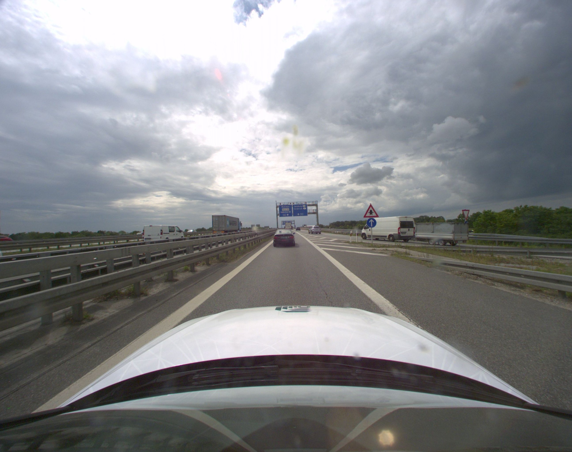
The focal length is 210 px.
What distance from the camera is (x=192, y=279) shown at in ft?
21.2

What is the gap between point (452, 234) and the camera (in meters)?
15.7

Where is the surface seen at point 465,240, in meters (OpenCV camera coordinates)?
(12.50, 1.10, 15.22)

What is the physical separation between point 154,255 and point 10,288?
11.9 ft

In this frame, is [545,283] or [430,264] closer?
[545,283]

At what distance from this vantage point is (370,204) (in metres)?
16.4

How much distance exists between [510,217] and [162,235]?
83.0 m

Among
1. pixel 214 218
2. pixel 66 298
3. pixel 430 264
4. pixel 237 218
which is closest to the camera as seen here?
pixel 66 298

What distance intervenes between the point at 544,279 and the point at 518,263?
620 centimetres

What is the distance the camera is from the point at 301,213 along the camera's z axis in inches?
3017

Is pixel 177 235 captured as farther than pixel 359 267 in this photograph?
Yes

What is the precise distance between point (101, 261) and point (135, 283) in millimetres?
752

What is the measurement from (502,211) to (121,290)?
8520 centimetres

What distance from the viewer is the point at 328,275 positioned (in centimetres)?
670

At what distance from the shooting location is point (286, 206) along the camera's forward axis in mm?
76464

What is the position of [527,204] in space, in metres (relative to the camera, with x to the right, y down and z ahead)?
(62.03, -5.20, 55.95)

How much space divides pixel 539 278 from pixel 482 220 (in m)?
74.2

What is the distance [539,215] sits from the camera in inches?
2091

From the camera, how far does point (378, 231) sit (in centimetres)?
2180

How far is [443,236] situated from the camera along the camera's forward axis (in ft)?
53.4

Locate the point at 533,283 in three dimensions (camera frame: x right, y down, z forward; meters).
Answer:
(5.26, 1.25, 4.63)

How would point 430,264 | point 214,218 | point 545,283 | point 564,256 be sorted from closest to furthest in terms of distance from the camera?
point 545,283, point 430,264, point 564,256, point 214,218

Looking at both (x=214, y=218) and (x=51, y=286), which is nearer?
(x=51, y=286)
